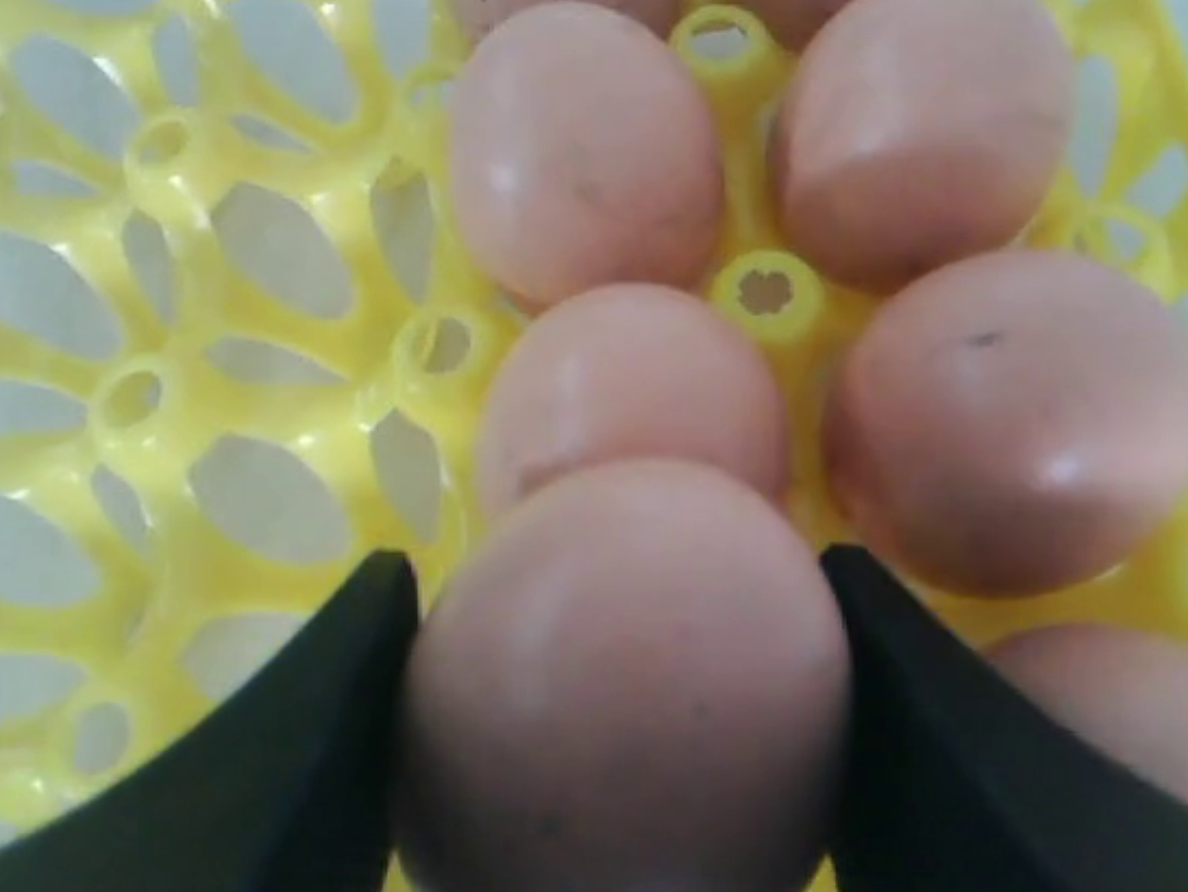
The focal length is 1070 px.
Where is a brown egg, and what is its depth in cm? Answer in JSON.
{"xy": [627, 701], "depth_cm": 8.5}
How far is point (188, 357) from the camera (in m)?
0.167
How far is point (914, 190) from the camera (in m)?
0.144
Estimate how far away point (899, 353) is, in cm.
12.9
